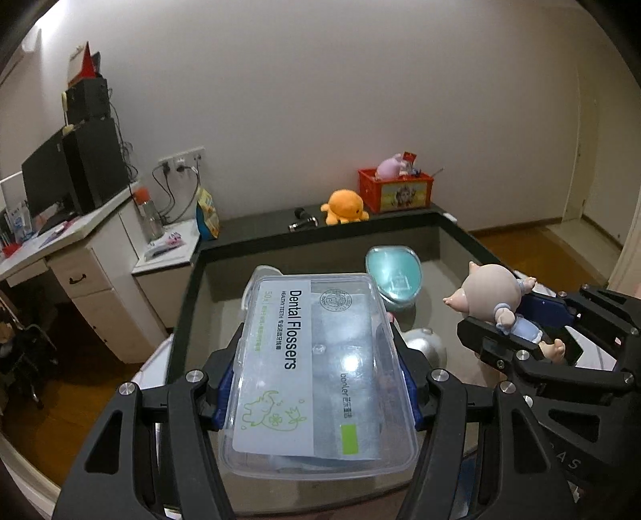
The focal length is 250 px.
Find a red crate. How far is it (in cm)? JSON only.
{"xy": [408, 192], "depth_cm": 105.0}
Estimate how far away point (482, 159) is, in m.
1.239
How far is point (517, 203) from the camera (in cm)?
149.4
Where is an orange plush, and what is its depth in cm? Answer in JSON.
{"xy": [343, 208], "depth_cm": 95.7}
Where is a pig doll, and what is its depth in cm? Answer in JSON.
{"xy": [490, 293], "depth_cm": 10.2}
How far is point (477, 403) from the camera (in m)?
0.060
